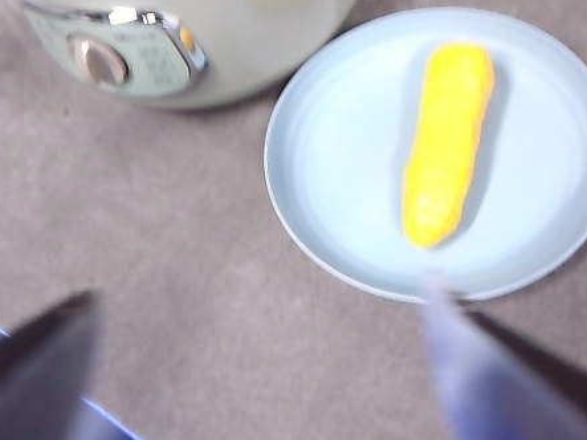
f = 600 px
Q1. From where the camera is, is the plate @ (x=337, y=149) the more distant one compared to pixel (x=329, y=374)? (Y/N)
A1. Y

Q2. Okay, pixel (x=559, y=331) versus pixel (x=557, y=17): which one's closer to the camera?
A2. pixel (x=559, y=331)

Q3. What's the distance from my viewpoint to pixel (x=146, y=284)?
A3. 38.0 centimetres

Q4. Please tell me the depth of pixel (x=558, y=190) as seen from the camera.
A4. 34.7 centimetres

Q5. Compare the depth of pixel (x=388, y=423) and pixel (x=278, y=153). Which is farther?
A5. pixel (x=278, y=153)

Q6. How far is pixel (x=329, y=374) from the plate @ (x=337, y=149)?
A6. 30.4 centimetres

